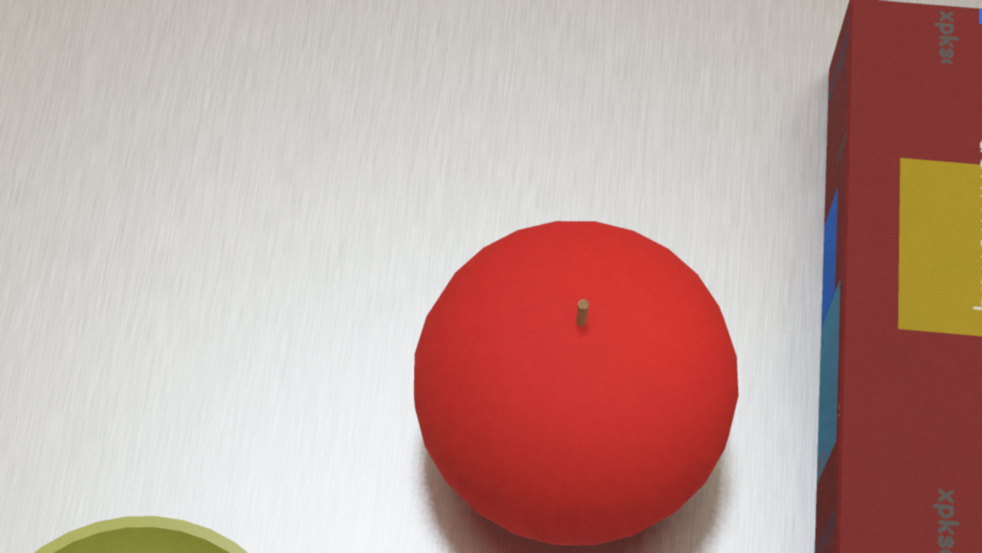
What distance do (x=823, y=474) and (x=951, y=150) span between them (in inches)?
3.69

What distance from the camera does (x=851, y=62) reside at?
56.3cm

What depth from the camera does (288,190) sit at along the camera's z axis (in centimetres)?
59.1

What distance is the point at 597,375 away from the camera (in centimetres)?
48.6

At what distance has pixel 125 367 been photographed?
56.8cm

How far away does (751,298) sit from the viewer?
577mm

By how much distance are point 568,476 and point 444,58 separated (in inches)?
6.61

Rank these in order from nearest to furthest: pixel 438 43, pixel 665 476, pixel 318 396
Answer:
1. pixel 665 476
2. pixel 318 396
3. pixel 438 43

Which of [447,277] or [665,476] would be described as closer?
[665,476]

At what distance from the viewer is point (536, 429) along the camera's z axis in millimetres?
487

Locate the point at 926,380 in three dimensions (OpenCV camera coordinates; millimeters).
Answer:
(111, 26, 523)

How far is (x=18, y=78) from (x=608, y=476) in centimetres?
23.0

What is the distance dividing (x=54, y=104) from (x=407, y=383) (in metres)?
0.14

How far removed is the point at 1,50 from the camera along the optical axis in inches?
24.04

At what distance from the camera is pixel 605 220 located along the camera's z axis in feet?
1.93

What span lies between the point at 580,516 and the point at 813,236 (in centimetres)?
13.2

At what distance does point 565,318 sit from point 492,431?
32 millimetres

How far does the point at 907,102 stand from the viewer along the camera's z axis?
0.56m

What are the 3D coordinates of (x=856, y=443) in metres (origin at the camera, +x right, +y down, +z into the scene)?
(0.092, 0.042, 0.516)

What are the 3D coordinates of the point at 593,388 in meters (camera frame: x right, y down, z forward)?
(0.024, 0.026, 0.485)

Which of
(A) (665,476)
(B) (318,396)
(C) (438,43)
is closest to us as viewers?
(A) (665,476)

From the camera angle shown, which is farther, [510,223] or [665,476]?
[510,223]

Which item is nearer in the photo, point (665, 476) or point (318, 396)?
point (665, 476)
